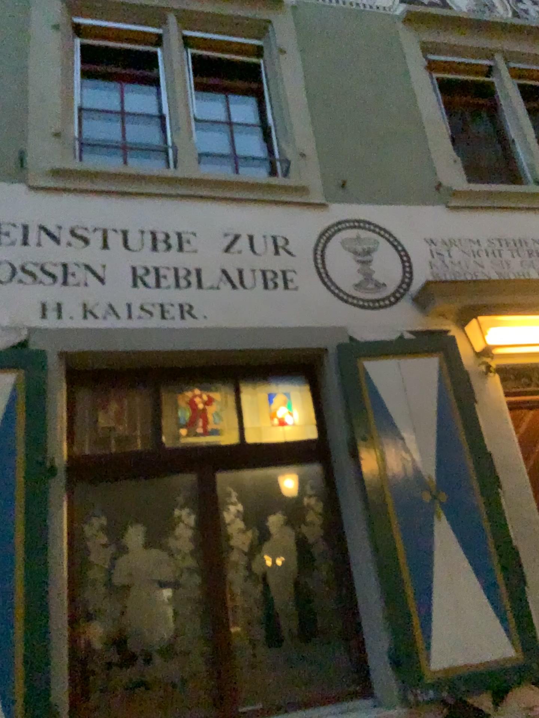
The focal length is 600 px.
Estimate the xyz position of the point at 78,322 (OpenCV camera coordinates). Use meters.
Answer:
(-1.05, -0.16, 3.35)

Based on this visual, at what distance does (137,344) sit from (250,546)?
1279 mm

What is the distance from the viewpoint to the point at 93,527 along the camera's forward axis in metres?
3.16

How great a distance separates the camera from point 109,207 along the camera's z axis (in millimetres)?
3691

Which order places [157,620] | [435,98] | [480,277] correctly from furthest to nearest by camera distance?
[435,98], [480,277], [157,620]

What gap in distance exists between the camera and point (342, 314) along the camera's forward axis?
149 inches

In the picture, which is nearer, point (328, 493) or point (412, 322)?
point (328, 493)

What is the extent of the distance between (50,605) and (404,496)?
1.85m

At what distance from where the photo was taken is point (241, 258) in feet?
12.4

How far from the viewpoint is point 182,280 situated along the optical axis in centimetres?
362

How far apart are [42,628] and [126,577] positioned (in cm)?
52

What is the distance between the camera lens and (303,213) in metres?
4.05

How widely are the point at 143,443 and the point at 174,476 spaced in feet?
0.86

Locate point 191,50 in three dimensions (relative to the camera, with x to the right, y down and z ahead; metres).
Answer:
(-0.59, -2.29, 4.59)

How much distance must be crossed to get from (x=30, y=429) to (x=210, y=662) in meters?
1.48

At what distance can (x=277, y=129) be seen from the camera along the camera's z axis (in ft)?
14.5

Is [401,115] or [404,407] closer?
[404,407]

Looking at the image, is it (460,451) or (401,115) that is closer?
(460,451)

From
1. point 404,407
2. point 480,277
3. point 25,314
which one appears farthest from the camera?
point 480,277

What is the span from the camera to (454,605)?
3.10 metres

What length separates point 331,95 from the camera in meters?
4.55

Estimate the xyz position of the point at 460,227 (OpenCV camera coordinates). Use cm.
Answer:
(136, -88, 428)

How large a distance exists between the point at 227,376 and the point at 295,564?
1152 millimetres
